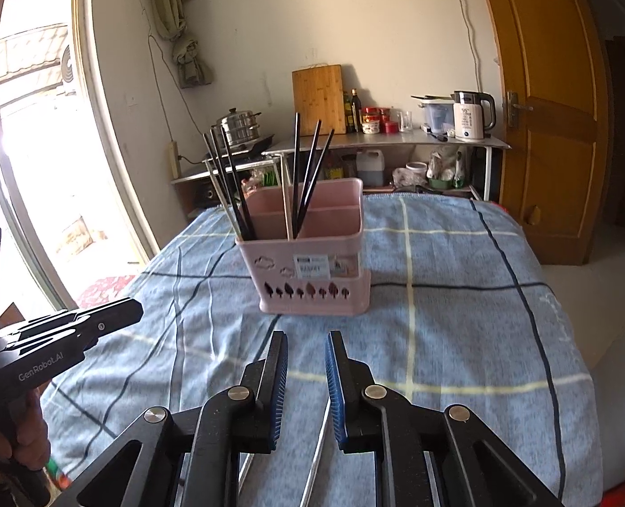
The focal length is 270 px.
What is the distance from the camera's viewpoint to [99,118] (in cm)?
100.5

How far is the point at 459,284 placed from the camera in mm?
334

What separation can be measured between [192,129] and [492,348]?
6.312ft

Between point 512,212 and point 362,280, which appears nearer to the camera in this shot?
point 362,280

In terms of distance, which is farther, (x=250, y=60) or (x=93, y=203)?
(x=93, y=203)

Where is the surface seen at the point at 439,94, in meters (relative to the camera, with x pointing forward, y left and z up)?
(1.279, -0.741, 0.935)

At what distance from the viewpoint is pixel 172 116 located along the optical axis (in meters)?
1.405

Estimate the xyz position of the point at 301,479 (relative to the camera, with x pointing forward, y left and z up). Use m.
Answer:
(0.171, 0.008, -0.187)

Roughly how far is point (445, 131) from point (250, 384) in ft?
4.862

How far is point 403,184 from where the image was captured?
1.468 m

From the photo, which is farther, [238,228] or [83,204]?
[83,204]

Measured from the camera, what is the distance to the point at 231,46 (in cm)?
137.8

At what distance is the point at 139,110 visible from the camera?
117.5 cm

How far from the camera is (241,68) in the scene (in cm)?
146.7

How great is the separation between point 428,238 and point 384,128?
1.194m

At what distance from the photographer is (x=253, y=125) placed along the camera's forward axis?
1433mm

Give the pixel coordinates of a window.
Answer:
(39, 150)

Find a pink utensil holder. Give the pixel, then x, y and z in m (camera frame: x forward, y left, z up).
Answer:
[310, 262], at (0.304, 0.002, -0.010)

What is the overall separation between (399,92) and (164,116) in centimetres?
140.9
